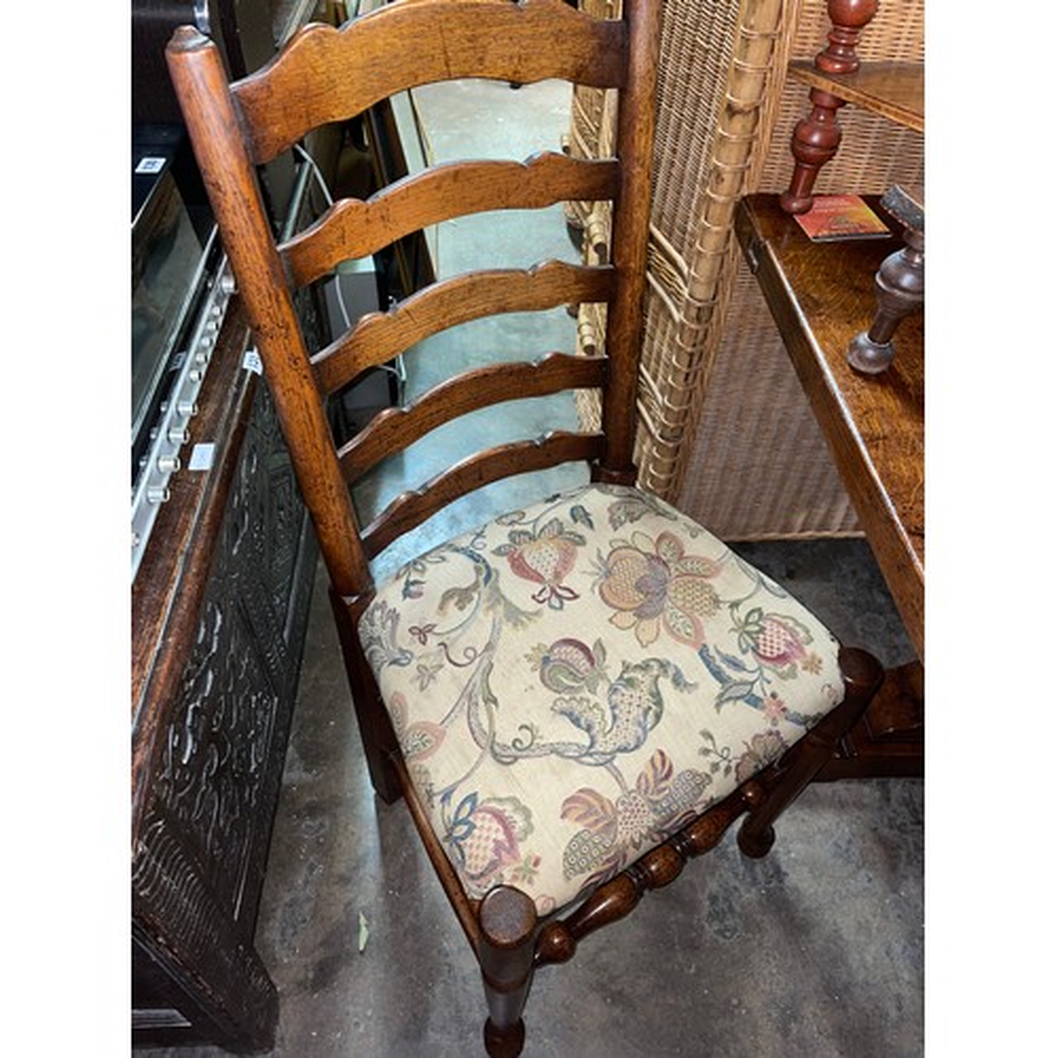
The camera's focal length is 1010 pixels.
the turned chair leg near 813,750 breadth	3.7 cm
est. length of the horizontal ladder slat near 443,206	32.4 cm
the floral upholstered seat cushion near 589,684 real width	46.8 cm
